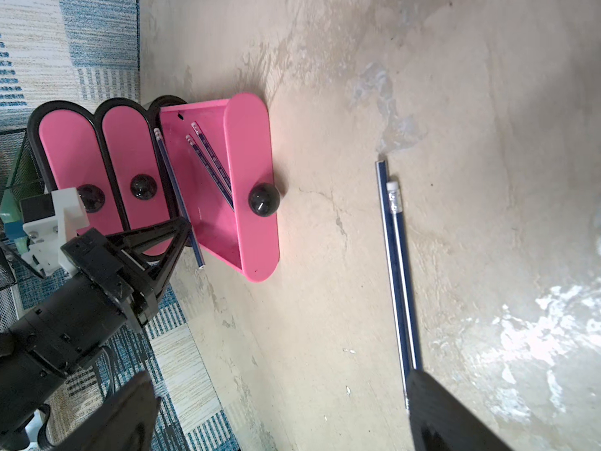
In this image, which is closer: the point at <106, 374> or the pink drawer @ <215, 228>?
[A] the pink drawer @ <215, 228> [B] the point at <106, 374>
[A] the pink drawer @ <215, 228>
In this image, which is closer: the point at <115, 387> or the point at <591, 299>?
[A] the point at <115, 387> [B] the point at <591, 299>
[B] the point at <591, 299>
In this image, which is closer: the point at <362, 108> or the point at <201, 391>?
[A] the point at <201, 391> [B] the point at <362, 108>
[B] the point at <362, 108>
